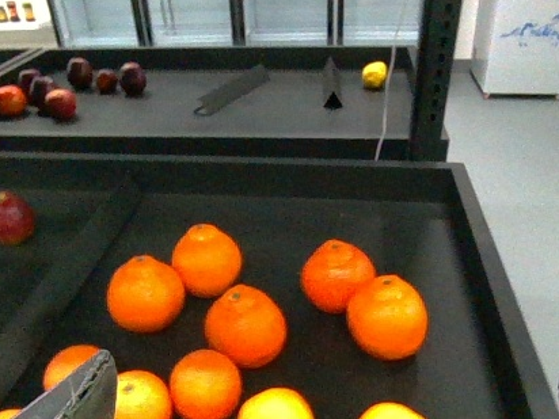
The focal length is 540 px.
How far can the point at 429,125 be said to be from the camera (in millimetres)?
1004

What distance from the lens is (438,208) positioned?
0.957 metres

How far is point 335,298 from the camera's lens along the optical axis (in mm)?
674

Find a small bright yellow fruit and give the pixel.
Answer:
(373, 73)

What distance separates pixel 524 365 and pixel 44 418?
57.7 centimetres

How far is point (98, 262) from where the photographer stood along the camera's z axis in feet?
2.765

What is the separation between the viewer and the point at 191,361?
1.869 ft

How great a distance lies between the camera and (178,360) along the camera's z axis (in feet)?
2.121

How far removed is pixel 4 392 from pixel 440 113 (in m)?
0.815

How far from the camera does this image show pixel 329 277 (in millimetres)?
675

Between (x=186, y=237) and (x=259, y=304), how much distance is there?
184 millimetres

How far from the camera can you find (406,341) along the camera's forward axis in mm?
595

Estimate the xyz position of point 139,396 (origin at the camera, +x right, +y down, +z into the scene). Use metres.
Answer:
(-0.138, 0.184, 0.520)

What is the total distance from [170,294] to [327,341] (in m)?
0.207

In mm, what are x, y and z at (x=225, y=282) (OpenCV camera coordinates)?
(-73, 100, 732)
